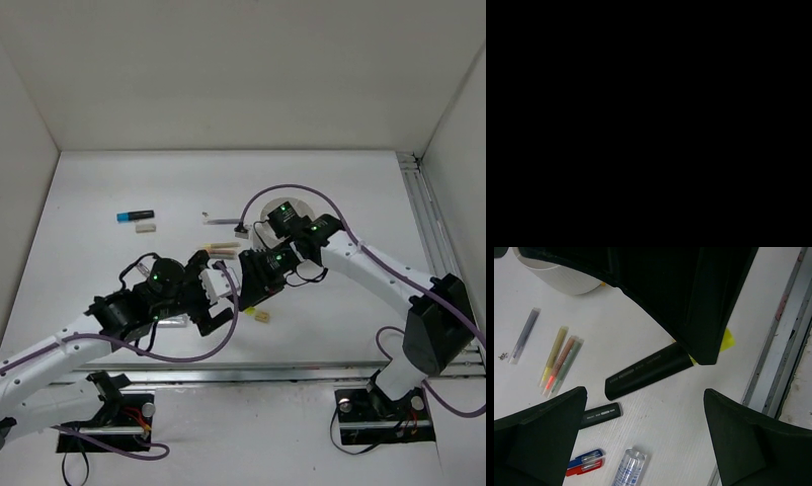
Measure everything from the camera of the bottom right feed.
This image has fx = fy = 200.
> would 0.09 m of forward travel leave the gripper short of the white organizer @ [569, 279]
yes
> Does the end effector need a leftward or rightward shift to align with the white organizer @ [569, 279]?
To bring the tool in line with the white organizer @ [569, 279], nudge it left.
